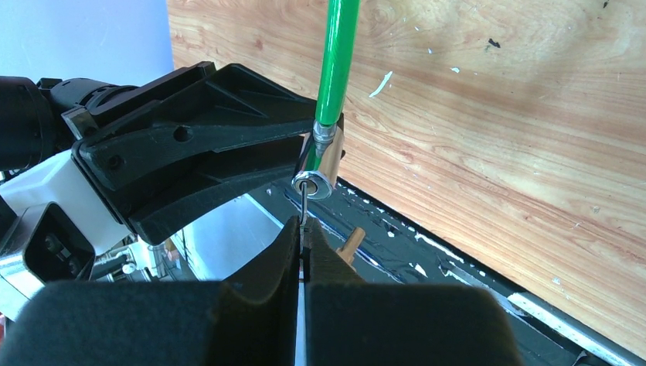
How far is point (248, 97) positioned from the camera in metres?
0.194

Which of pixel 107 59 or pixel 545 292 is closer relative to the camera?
pixel 545 292

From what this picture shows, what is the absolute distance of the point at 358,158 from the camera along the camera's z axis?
34.5cm

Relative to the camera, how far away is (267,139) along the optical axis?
173 millimetres

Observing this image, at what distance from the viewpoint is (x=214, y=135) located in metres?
0.167

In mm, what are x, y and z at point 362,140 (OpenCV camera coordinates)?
(40, -43, 333)

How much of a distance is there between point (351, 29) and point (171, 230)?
14.2 cm

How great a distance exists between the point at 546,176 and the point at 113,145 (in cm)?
25.1

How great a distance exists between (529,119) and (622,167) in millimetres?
55

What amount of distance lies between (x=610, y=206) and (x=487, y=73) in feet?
0.360

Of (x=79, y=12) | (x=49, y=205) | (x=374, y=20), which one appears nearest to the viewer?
(x=49, y=205)

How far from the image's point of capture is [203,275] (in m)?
0.941

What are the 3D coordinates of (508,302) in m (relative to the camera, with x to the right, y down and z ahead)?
(0.145, 0.094, 0.261)

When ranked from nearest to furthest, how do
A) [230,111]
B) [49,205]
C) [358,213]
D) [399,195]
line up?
[49,205]
[230,111]
[399,195]
[358,213]

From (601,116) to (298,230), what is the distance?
0.187m

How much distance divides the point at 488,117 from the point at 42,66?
74.3 cm

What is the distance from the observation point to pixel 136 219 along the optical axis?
173 millimetres

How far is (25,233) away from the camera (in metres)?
0.138

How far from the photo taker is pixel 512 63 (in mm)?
215

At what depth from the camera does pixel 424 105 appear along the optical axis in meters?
0.271

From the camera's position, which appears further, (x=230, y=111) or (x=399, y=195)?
(x=399, y=195)

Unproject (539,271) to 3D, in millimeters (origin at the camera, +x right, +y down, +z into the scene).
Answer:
(153, 63, 235)
